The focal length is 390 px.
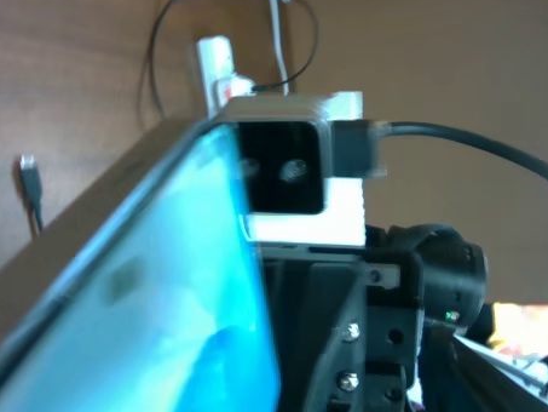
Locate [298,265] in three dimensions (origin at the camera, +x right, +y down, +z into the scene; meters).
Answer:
(0.010, 0.023, 0.152)

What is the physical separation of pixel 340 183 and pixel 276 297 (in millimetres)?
52

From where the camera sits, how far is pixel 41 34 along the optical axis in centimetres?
32.7

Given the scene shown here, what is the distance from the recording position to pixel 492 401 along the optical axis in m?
0.058

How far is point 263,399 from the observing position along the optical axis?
10.1 cm

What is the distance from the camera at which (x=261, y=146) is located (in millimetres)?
144

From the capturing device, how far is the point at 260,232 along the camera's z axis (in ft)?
0.550

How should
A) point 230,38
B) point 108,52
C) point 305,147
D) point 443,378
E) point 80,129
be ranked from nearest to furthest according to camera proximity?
point 443,378
point 305,147
point 80,129
point 108,52
point 230,38

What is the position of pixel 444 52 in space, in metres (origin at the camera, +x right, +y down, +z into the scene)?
(0.359, -0.322, 0.792)

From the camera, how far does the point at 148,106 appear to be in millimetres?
441

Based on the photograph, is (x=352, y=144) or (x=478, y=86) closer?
(x=352, y=144)

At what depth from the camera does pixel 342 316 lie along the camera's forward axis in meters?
0.130

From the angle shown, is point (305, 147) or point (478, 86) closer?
point (305, 147)

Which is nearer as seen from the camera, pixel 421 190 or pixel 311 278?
pixel 311 278

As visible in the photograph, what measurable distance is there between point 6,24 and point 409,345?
0.347 m

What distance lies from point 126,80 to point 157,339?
1.298ft

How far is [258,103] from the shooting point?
0.146 m

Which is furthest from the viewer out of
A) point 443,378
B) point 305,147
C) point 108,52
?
point 108,52

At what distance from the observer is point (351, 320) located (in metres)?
0.136

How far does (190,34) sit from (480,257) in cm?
45.5

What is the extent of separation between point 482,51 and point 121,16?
2.289 ft

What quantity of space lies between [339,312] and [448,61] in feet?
2.696

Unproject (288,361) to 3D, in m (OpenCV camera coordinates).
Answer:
(0.005, 0.046, 0.116)
